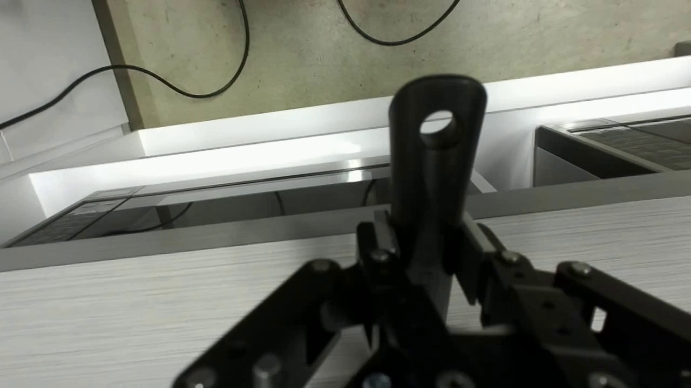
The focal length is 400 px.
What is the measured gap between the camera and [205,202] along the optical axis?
21.86 inches

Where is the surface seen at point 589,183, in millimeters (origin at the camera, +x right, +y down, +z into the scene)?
(158, -7, 256)

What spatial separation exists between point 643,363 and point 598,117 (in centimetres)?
61.9

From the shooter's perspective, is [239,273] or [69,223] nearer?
[239,273]

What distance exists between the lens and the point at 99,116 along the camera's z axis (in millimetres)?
981

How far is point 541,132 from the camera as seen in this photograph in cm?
61.4

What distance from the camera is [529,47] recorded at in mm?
1075

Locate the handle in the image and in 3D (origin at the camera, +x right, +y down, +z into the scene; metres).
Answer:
(432,183), at (0.029, -0.004, 0.133)

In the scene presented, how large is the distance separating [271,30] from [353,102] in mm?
318

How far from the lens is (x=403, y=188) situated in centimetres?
13.7

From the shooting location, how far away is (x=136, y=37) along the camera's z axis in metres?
1.120

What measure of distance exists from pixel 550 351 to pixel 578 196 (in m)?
0.192

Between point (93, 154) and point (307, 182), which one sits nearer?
point (307, 182)

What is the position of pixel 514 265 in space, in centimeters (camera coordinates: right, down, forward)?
(5.3, 2.3, 12.4)

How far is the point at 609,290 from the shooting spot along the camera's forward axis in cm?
11.1

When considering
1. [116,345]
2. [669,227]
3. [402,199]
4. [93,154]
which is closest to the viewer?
[402,199]

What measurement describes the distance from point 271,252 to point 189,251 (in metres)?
0.050

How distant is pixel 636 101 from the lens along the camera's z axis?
608 mm
